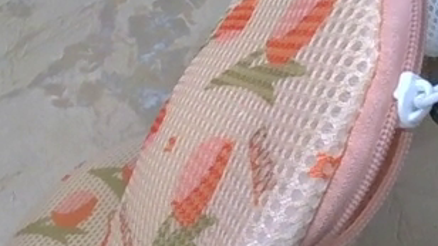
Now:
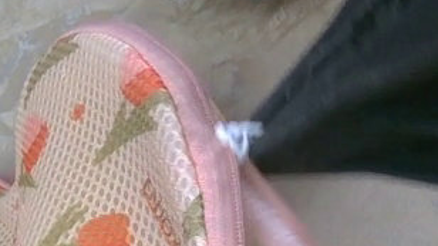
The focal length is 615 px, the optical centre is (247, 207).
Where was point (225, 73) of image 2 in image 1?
hidden
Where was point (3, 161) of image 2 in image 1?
hidden
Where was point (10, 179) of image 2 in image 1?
hidden
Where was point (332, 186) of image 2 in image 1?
out of view
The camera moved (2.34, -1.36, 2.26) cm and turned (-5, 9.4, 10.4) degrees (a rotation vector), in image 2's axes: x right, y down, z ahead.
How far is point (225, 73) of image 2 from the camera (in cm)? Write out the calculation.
Match in image 1: hidden, so can't triangulate
Depth by eye ≈ 33.0 cm
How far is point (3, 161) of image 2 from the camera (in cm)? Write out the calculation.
Match in image 1: hidden, so can't triangulate
Depth by eye ≈ 32.5 cm
